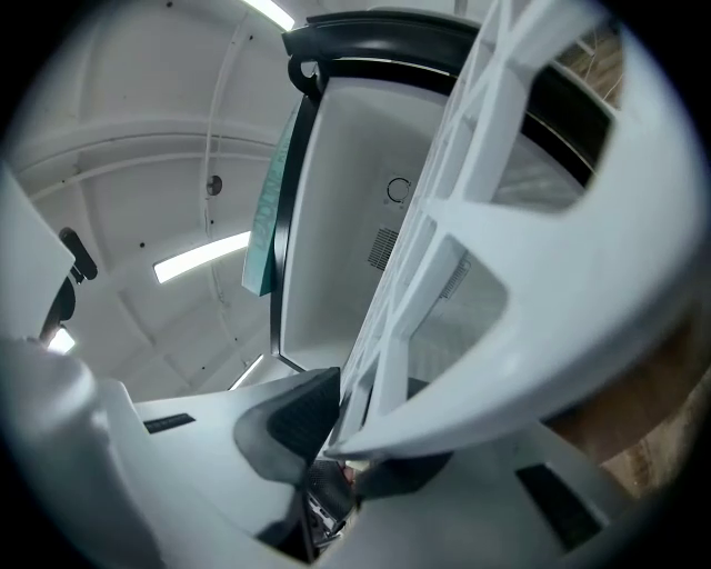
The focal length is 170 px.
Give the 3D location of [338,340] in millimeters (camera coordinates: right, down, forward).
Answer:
(-30, 116, 339)

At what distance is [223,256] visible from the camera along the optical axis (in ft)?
5.396

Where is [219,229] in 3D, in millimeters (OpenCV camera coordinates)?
(-2017, -847, 2067)

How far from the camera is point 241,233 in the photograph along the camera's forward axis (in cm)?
176.6

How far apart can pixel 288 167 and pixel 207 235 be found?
229.9cm

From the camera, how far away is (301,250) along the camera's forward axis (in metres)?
0.185

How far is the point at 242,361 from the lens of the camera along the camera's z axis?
3311mm

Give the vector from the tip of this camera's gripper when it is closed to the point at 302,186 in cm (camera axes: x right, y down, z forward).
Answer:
(-3.9, -14.5, 3.1)

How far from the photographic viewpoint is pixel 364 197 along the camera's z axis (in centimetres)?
28.8

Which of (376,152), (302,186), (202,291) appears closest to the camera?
(302,186)

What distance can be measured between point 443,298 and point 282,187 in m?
0.360

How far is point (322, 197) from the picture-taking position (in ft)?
0.558

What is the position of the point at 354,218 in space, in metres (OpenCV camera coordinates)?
(0.004, -0.124, 0.296)

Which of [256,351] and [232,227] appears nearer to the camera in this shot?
[232,227]

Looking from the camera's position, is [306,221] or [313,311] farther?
[313,311]

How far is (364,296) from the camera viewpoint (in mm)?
411

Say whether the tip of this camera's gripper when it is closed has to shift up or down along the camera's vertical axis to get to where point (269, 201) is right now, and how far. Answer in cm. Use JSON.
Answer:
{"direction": "up", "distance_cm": 14.6}

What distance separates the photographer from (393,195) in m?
0.290

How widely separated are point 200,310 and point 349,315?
3.261 metres

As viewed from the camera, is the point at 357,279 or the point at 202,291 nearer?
the point at 357,279

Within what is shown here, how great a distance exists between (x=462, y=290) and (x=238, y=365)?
4686mm

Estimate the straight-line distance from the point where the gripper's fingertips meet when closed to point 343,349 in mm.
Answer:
231

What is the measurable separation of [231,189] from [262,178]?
1.968 feet

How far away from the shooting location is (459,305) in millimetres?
335

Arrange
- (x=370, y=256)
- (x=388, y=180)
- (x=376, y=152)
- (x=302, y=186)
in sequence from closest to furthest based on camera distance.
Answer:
(x=302, y=186) → (x=376, y=152) → (x=388, y=180) → (x=370, y=256)

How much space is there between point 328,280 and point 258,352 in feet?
14.438

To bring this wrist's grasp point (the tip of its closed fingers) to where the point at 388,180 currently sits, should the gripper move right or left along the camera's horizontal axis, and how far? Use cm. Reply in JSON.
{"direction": "right", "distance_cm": 7.4}
